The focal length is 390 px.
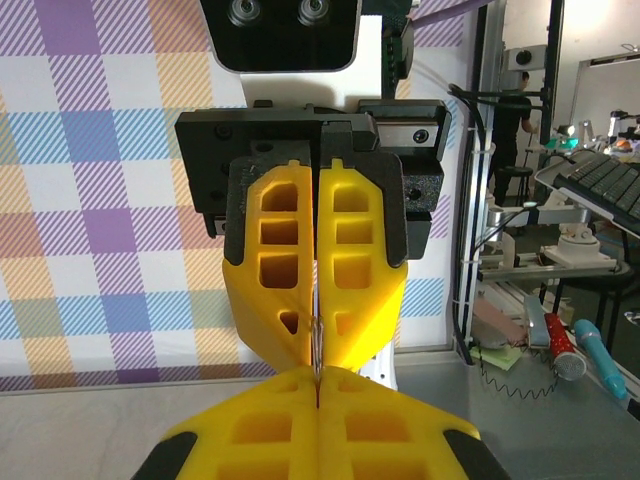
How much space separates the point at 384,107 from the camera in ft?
0.499

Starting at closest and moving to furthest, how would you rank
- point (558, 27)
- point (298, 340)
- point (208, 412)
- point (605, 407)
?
point (208, 412)
point (298, 340)
point (558, 27)
point (605, 407)

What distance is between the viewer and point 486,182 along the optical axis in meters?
0.733

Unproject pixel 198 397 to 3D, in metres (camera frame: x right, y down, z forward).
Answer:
(-0.217, 0.292, 0.732)

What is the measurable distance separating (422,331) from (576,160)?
44.1 cm

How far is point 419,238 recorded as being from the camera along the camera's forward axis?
16.9cm

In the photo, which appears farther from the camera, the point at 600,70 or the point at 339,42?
the point at 600,70

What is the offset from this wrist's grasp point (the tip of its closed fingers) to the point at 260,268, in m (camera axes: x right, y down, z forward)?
(-0.016, -0.028, 0.016)

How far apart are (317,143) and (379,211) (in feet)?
0.131

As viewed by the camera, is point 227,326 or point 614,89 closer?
point 227,326

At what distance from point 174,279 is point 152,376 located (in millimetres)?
237

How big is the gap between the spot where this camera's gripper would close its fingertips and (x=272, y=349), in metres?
0.018

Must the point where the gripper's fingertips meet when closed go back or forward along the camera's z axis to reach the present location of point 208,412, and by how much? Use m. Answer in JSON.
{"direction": "back", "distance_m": 0.022}

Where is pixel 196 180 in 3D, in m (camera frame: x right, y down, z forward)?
(-0.045, -0.023, 0.149)

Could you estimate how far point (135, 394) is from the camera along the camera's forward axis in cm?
74.2

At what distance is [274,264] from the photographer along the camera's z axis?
110 mm

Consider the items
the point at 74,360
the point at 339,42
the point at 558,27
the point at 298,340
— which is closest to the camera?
the point at 298,340

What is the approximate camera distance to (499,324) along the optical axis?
34.25 inches

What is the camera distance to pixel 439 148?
15.3cm

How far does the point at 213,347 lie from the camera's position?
838 millimetres

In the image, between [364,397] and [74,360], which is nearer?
[364,397]

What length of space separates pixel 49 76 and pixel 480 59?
2.406ft

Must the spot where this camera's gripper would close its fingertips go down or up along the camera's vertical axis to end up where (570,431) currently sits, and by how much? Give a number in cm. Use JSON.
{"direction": "down", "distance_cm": 27.2}

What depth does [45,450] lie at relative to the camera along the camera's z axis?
621 millimetres

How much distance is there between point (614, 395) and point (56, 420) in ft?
3.227

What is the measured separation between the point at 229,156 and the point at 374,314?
79 millimetres

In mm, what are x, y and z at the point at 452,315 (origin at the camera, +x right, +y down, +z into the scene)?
(294, 158, 834)
